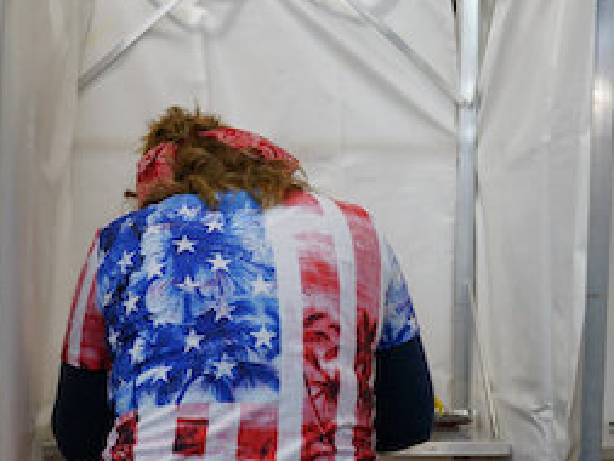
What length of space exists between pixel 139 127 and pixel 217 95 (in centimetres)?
17

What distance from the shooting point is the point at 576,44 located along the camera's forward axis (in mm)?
1766

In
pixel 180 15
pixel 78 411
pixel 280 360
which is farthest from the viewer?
pixel 180 15

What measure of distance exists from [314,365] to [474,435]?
0.92 meters

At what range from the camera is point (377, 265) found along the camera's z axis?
139cm

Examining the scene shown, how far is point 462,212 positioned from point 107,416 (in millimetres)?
987

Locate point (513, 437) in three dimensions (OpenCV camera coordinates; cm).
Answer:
(36, 36, 202)

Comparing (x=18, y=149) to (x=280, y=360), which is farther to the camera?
(x=18, y=149)

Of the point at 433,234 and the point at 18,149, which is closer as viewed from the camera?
the point at 18,149

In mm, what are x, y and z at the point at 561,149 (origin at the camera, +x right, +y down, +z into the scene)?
(389, -121, 1824)

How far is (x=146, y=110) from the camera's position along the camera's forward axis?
227cm

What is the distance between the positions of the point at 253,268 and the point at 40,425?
62 cm

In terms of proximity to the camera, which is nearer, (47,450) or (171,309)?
(171,309)

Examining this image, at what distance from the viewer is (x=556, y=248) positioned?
1.83 meters

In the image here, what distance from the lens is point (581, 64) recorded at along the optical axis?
5.74 feet

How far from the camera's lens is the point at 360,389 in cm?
135

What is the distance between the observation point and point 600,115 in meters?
1.60

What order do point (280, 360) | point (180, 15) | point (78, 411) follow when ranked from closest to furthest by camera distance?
point (280, 360), point (78, 411), point (180, 15)

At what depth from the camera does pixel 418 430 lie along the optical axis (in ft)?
5.15

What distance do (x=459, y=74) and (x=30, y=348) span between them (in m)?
1.07

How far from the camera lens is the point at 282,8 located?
2329 millimetres

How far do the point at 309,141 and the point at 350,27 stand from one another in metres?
0.23

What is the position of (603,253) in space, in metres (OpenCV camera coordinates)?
(0.40, 0.03, 1.60)
